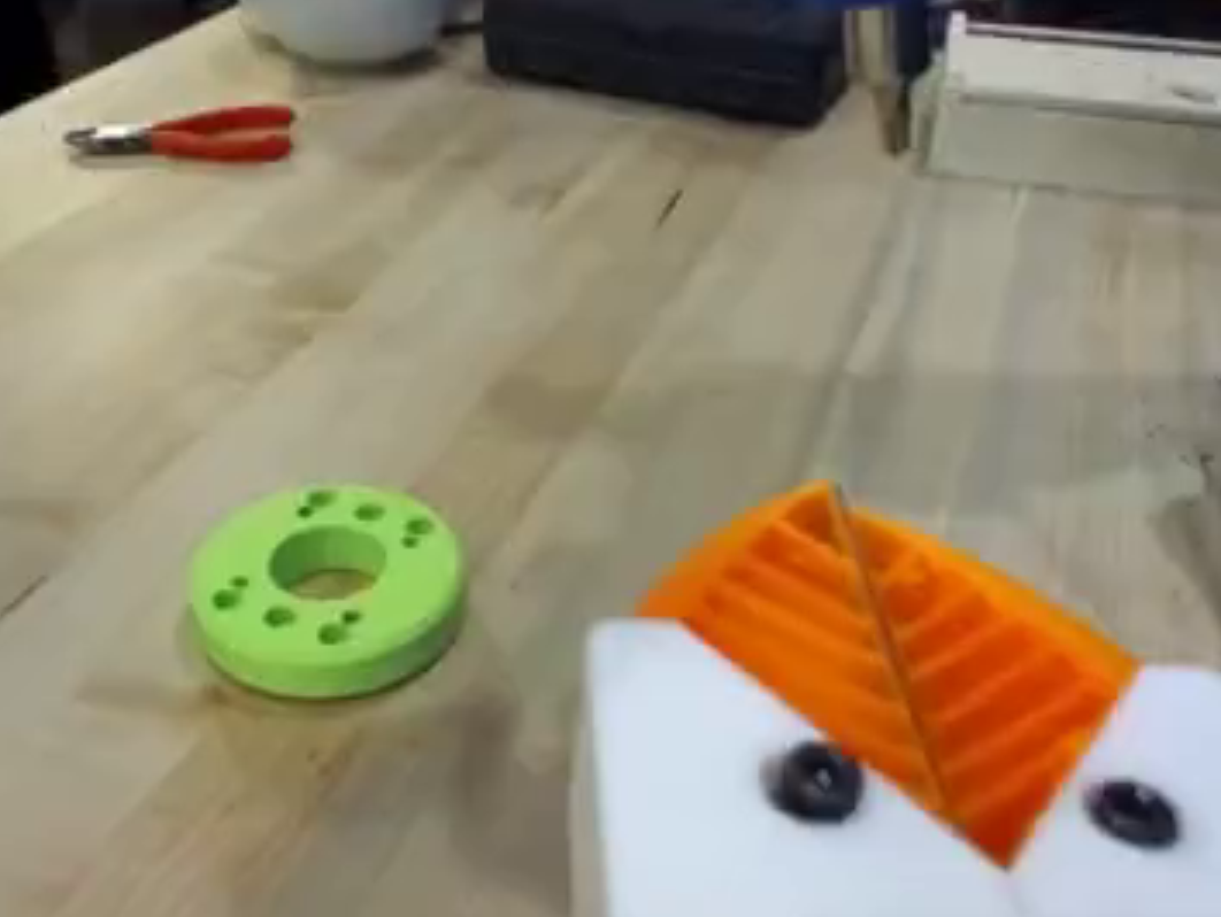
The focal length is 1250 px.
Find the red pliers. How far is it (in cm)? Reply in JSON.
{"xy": [236, 136], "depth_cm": 74.4}
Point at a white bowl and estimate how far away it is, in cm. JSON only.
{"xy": [367, 18], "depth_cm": 80.5}
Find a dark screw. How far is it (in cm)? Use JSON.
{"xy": [801, 780], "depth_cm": 12.7}
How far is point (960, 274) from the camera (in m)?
0.63
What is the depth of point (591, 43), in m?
0.80
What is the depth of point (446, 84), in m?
0.84
